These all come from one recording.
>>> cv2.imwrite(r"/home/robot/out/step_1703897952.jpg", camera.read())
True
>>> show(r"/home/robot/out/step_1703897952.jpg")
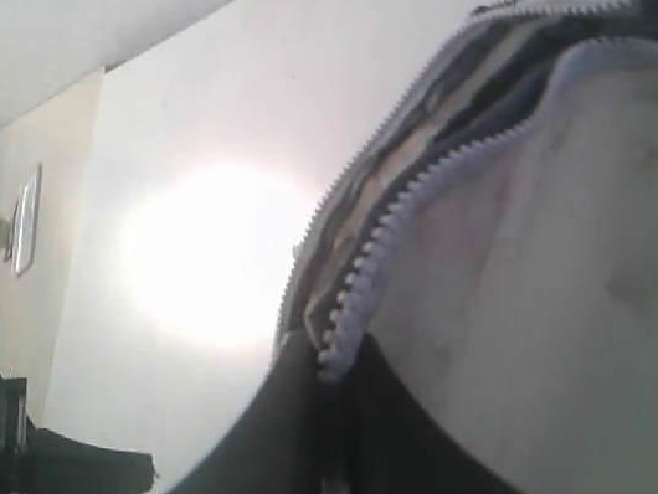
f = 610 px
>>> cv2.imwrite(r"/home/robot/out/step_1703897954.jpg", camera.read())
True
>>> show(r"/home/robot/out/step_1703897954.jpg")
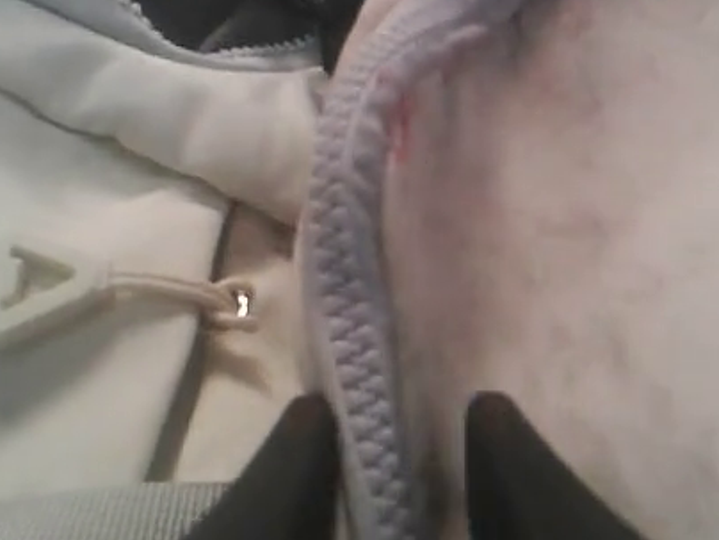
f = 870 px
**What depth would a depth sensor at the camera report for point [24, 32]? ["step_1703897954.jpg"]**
18.2 centimeters

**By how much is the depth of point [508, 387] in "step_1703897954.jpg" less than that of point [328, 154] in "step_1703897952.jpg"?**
34.0 centimeters

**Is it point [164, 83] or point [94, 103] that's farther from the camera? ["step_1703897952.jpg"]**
point [94, 103]

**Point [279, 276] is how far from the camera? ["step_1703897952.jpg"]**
51.4 centimeters

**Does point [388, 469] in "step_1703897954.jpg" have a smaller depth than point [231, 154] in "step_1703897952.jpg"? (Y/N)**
Y

